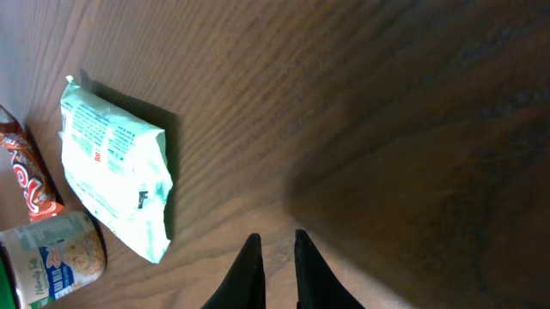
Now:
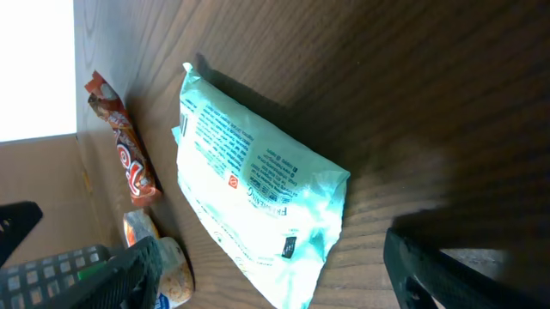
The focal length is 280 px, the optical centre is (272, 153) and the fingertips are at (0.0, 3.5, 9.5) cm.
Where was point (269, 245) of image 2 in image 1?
[128, 201]
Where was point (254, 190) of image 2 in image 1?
[111, 158]
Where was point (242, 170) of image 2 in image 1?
[103, 145]
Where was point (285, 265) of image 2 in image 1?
[142, 216]
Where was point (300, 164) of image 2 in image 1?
[136, 130]
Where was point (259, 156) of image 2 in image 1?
[113, 132]
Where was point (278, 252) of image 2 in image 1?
[135, 205]
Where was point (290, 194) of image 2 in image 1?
[131, 153]
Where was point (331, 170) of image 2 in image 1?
[153, 129]
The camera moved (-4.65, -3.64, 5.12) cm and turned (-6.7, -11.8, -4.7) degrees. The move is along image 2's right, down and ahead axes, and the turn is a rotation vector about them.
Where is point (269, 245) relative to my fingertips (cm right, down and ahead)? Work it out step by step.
Match in image 1: (128, 201)
Lens distortion: small
With the camera's turn undone = (128, 201) rotated by (6.7, 11.8, 4.7) degrees = (194, 157)
Parallax in y = 157 - 245 = -88 px
Pixels from centre = 157 - 153 = 4 px
Depth = (focal length * move down - pixels from centre * move ahead) / parallax = (280 * (-3.64) - 4 * 5.12) / (-88) = (-1019.2 - 20.48) / (-88) = -1039.68 / (-88) = 11.8 cm
Right of the camera = (x - centre x) * depth / focal length = (269 - 272) * 11.8 / 280 = -0.1 cm
Down from the camera = (y - centre y) * depth / focal length = (245 - 153) * 11.8 / 280 = 3.9 cm
Offset = (right, down, depth) - fingertips = (-0.1, 3.9, 11.8) - (0.0, 3.5, 9.5) = (-0.1, 0.4, 2.3) cm
Is that point where the fingertips would close? no
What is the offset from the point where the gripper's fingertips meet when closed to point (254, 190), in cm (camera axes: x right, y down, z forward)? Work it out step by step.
Match in image 1: (111, 158)
Lens distortion: small
With the camera's turn undone = (111, 158) rotated by (6.7, 11.8, 4.7) degrees = (181, 116)
Parallax in y = 116 - 190 = -74 px
Pixels from centre = 116 - 153 = -37 px
Depth = (focal length * move down - pixels from centre * move ahead) / parallax = (280 * (-3.64) - (-37) * 5.12) / (-74) = (-1019.2 - (-189.44)) / (-74) = -829.76 / (-74) = 11.2 cm
Right of the camera = (x - centre x) * depth / focal length = (254 - 272) * 11.2 / 280 = -0.7 cm
Down from the camera = (y - centre y) * depth / focal length = (190 - 153) * 11.2 / 280 = 1.5 cm
Offset = (right, down, depth) - fingertips = (-0.7, 1.5, 11.2) - (0.0, 3.5, 9.5) = (-0.7, -2.0, 1.7) cm
Is that point where the fingertips would close? no
